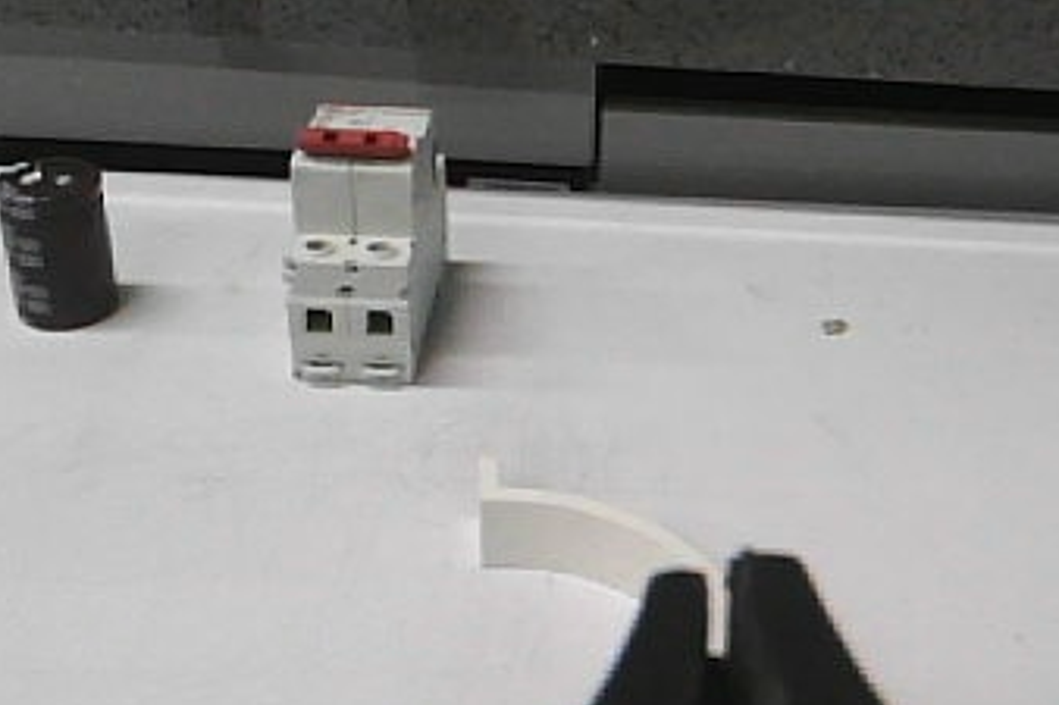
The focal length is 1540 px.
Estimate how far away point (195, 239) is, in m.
0.539
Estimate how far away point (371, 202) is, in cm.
45.2
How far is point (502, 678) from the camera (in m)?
0.364
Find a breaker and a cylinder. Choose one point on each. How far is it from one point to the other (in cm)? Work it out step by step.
Breaker: pixel (368, 252), depth ≈ 45.0 cm
Cylinder: pixel (48, 202), depth ≈ 46.2 cm
Gap in the image plane ≈ 9.8 cm
Depth gap = 46.2 - 45.0 = 1.2 cm
Distance = sqrt(gap in the image plane^2 + depth gap^2) = sqrt(9.8^2 + 1.2^2) = 9.9 cm
